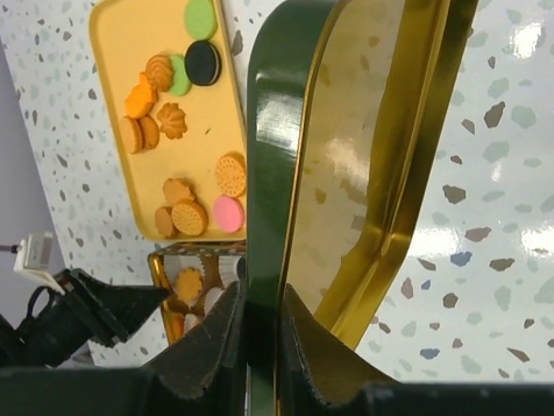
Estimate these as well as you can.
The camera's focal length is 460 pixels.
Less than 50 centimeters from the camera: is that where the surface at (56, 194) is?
no
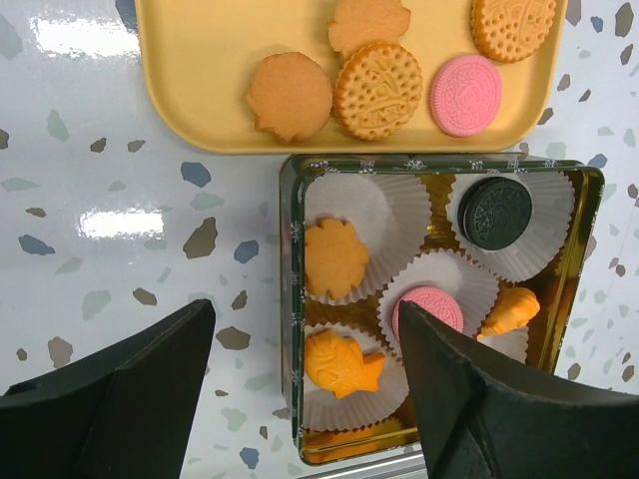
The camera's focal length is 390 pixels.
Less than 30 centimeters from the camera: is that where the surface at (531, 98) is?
yes
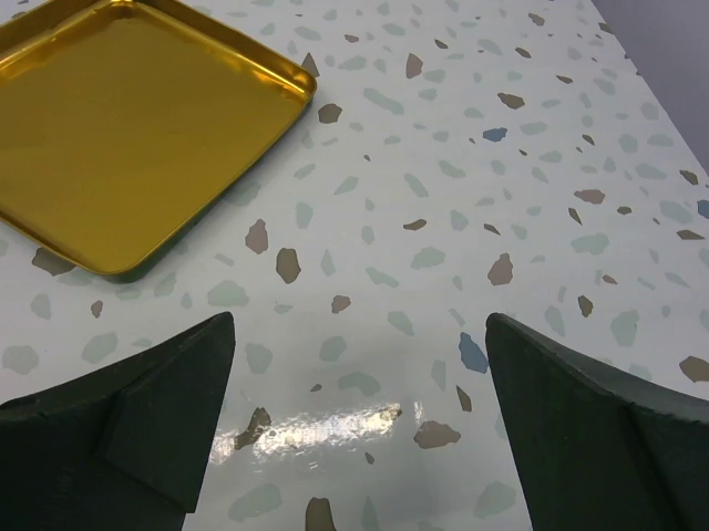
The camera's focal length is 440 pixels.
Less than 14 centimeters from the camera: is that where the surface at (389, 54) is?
no
